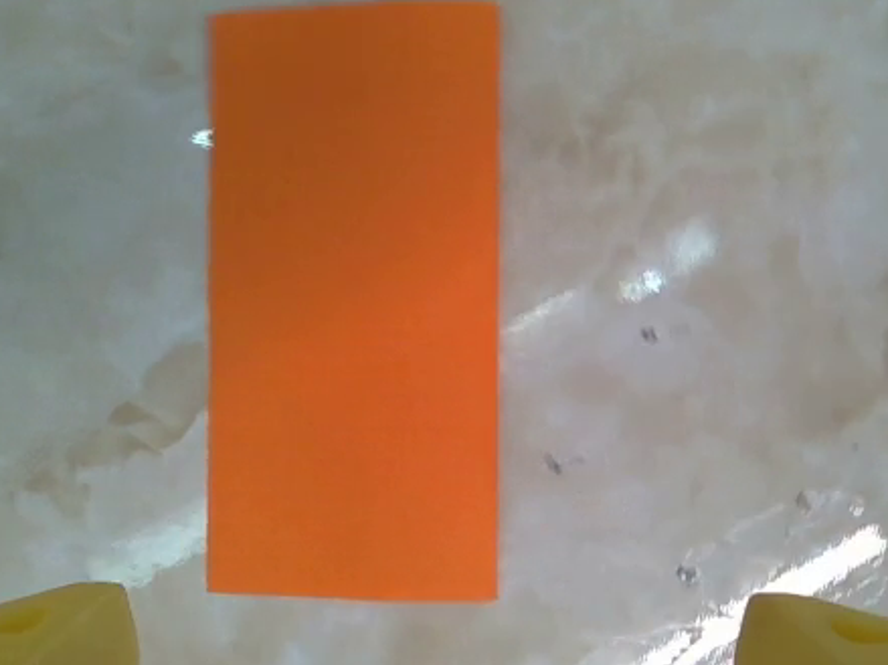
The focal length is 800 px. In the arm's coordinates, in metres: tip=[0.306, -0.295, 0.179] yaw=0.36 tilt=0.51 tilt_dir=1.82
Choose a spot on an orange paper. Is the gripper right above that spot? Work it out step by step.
Orange paper: pixel (354, 112)
Where the gripper would land: (404, 468)
Error right in the image ≈ -0.018 m
Error up in the image ≈ 0.117 m
Image right, in the arm's axes = (cos(yaw), sin(yaw)) = (cos(0.36), sin(0.36)) = (0.936, 0.352)
Image up, in the arm's axes = (-sin(yaw), cos(yaw)) = (-0.352, 0.936)
Move = error right · image right + error up · image up = -0.018 · (0.936, 0.352) + 0.117 · (-0.352, 0.936) = (-0.058, 0.103) m
Target = tip + move = (0.306, -0.295) + (-0.058, 0.103) = (0.248, -0.192) m
Distance to move = √((-0.058)² + 0.103²) = 0.118 m
Lined up (within 0.02 m)? 0.118 ≥ 0.02, so no
